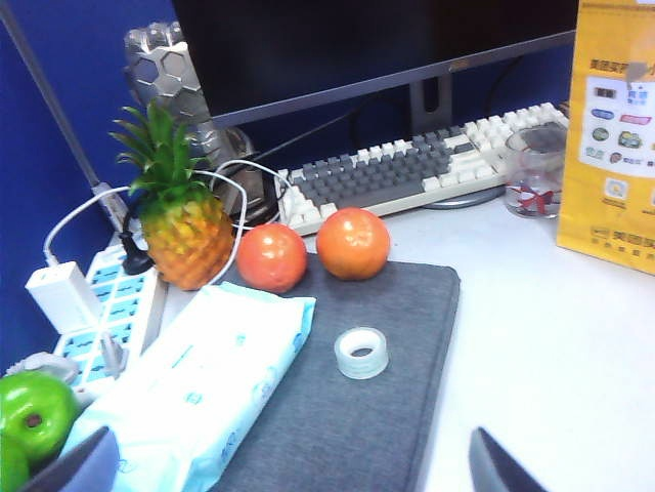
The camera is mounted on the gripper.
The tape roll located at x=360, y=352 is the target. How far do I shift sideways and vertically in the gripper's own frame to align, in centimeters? Right 3 cm, down 21 cm
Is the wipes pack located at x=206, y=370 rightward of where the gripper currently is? No
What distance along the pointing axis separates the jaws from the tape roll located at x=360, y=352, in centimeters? Roughly 26 cm
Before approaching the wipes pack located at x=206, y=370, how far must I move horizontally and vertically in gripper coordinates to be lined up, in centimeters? Left 10 cm, down 20 cm
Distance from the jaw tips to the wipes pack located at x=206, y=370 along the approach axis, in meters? Roughly 0.22 m
